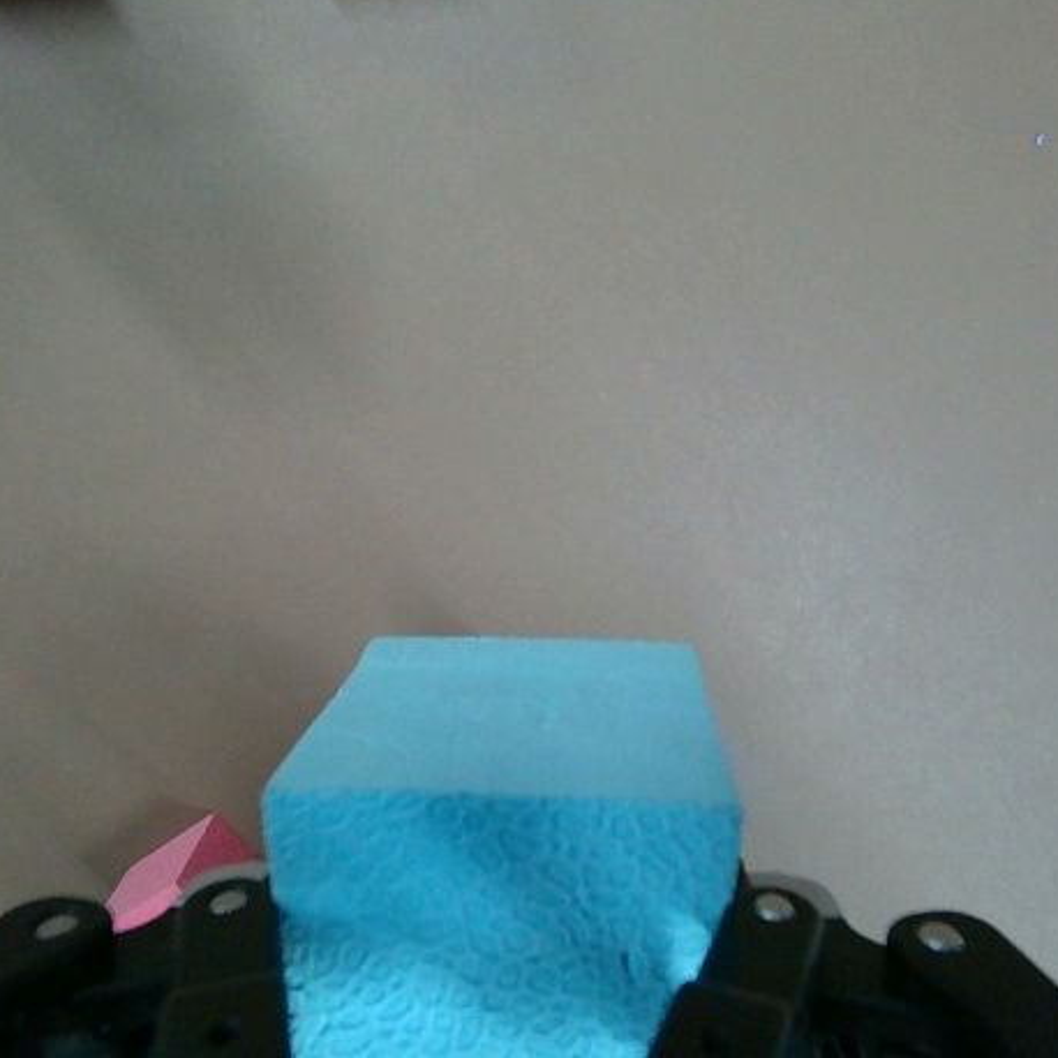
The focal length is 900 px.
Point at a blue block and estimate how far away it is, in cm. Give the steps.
Pixel: (504, 825)
Endpoints: (266, 847), (738, 847)
Span in the image = 738 - 266 = 472 px
Physical span ≈ 5.6 cm
Distance from the camera = focal length · physical span / span in the image = 900 · 5.6 / 472 = 10.7 cm
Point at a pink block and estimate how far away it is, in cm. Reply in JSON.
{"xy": [153, 883], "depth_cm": 43.5}
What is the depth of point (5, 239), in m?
0.395
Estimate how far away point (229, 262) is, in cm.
40.5
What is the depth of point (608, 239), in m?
0.416
